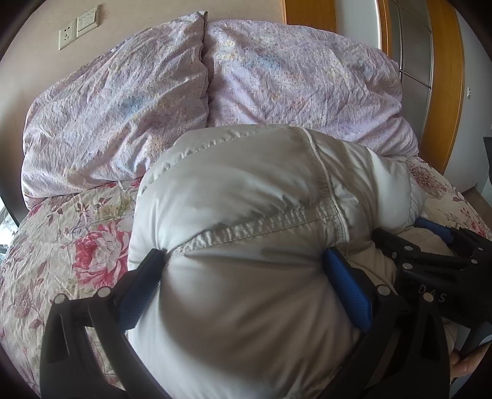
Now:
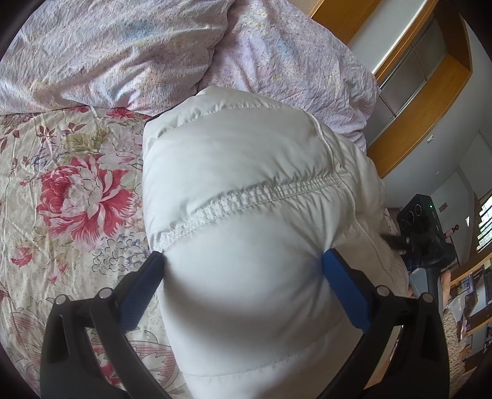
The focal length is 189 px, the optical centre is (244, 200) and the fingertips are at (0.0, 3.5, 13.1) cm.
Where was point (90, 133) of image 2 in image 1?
[116, 204]
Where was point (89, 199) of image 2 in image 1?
[110, 257]
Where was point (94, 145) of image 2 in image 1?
[118, 213]
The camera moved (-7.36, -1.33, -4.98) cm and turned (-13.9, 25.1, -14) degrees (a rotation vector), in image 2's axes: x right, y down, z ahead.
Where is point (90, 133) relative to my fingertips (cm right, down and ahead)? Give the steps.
In image 1: (116, 204)
Lens distortion: significant, but it mostly cancels in the depth
With the camera's turn undone = (116, 204) rotated by (13.9, -25.1, 14) degrees = (-77, 75)
Parallax in x = -77 - 90 = -167 px
Pixels from centre = -77 - 244 = -321 px
Depth = (focal length · move right - pixels from centre · move ahead) / parallax = (189 · (-7.36) - (-321) · (-4.98)) / (-167) = (-1391.04 - 1598.58) / (-167) = -2989.62 / (-167) = 17.9 cm
Right of the camera ≈ -20.8 cm
Down from the camera ≈ -9.0 cm
From the fingertips = (right, down, depth) - fingertips = (-20.8, -9.0, 17.9) - (0.0, 3.5, 13.1) = (-20.8, -12.5, 4.8) cm
Between the fingers? no
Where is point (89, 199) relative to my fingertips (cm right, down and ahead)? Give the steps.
In image 1: (110, 257)
Lens distortion: too large to triangulate
Depth ≈ 14.7 cm
Right of the camera ≈ -16.1 cm
Down from the camera ≈ -0.1 cm
From the fingertips = (right, down, depth) - fingertips = (-16.1, -0.1, 14.7) - (0.0, 3.5, 13.1) = (-16.1, -3.6, 1.6) cm
Between the fingers? no
